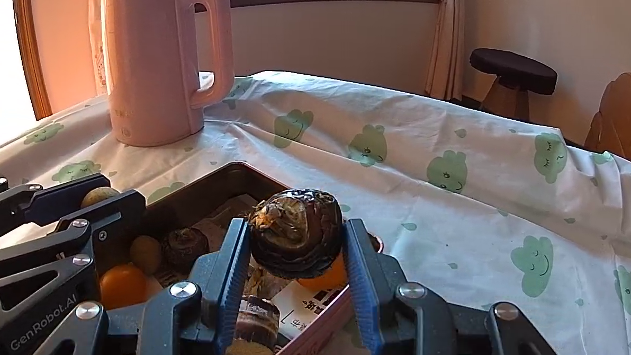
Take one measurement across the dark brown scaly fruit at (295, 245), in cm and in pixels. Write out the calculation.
True size ≈ 3.4 cm
Edge pixels: (295, 189), (295, 280)
Size in the image = 280 − 189 = 91 px
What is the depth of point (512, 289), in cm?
19.5
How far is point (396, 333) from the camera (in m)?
0.066
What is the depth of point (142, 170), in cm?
34.0
